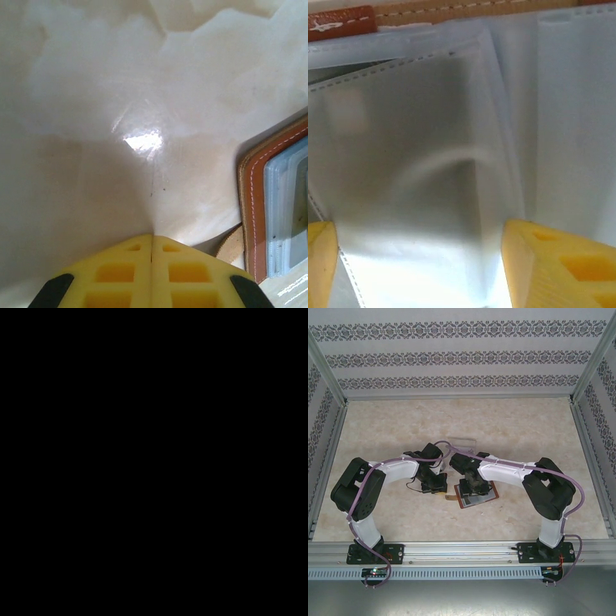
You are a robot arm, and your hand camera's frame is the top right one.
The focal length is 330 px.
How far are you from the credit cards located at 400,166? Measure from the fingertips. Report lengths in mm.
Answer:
The distance separating the credit cards located at 400,166 from the fingertips is 22 millimeters.
